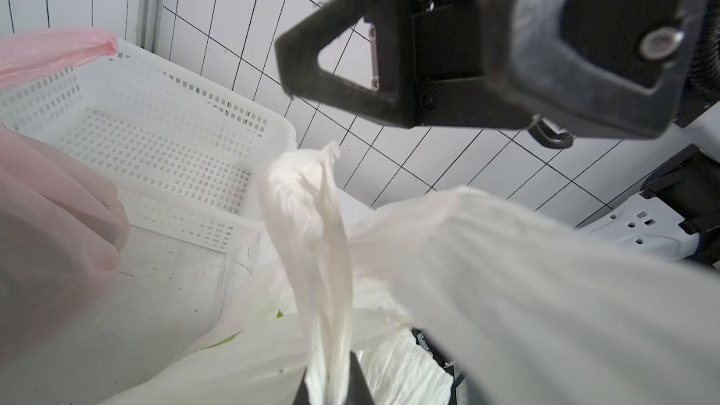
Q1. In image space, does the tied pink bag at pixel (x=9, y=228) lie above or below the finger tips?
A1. Above.

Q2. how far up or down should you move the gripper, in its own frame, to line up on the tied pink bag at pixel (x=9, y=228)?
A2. Down: 0.9 inches.

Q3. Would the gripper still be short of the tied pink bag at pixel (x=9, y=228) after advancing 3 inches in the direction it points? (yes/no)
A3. Yes.

